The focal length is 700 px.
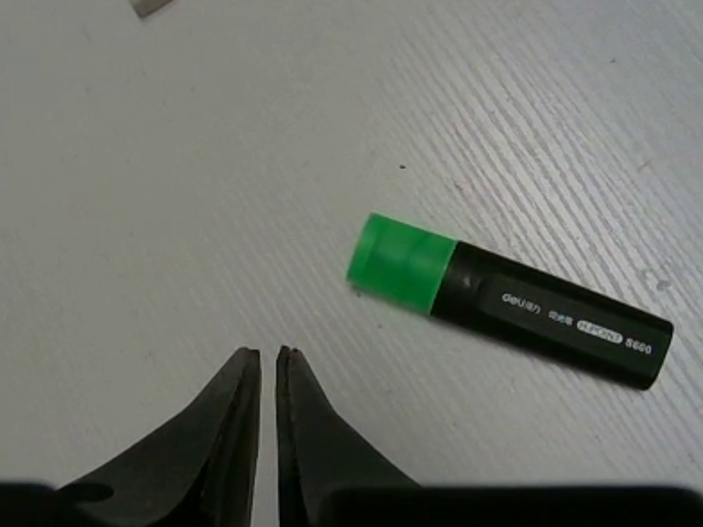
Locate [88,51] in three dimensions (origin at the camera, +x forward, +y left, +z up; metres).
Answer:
(0.295, 0.113, 0.091)

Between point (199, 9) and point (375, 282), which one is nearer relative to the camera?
point (375, 282)

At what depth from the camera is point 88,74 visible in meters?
0.29

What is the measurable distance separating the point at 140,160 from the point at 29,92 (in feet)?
0.21

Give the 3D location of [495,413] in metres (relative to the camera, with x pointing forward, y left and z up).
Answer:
(0.242, -0.049, -0.051)

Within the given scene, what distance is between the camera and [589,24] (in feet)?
0.84

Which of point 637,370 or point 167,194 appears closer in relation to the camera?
point 637,370

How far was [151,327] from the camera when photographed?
271mm

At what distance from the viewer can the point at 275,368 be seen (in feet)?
0.42

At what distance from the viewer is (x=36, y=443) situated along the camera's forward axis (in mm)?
273

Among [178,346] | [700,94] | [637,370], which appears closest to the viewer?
[637,370]

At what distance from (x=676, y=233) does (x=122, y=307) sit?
0.668 ft

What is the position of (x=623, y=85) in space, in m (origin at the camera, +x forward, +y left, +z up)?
(0.251, -0.093, 0.061)

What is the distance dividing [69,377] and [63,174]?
3.35 inches

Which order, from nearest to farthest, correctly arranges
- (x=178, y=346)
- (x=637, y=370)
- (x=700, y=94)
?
(x=637, y=370) < (x=700, y=94) < (x=178, y=346)

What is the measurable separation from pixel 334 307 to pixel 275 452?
0.17m

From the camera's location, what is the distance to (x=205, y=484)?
0.08 meters

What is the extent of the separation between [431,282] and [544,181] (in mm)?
55

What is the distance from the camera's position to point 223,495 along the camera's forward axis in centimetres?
7.3

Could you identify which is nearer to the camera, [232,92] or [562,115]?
[562,115]

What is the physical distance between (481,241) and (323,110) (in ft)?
0.26

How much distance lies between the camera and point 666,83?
0.814 ft

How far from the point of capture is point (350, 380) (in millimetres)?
253
